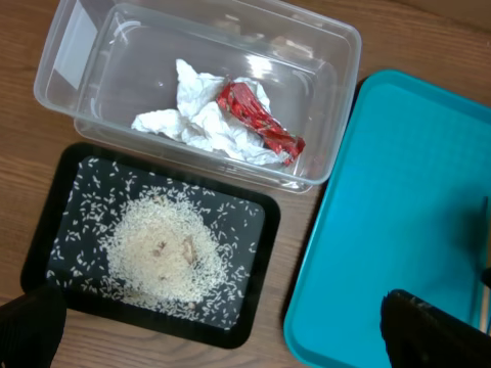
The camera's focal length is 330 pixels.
Measured only along the gripper's pointing direction, how far away from the fingertips is the black tray at <207, 331>? about 22.3 centimetres
Which way should you move, and how far in each direction, so you point directly at the black tray at <207, 331>? left: 2.2 centimetres / down: 27.8 centimetres
